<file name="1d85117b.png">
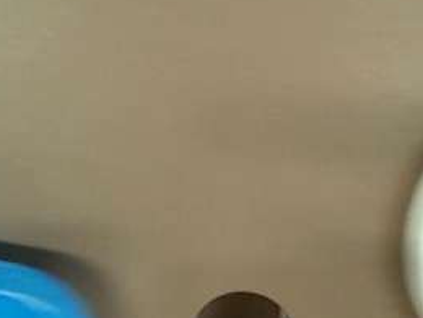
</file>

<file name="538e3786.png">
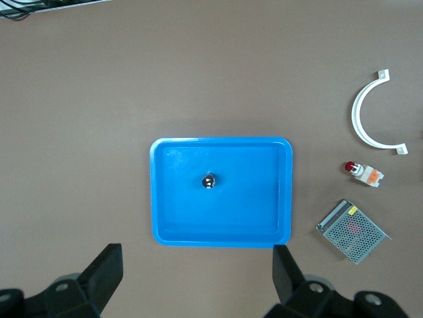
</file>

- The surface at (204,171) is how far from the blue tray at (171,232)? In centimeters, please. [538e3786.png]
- ~17.6cm
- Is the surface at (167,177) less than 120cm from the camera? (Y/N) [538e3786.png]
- Y
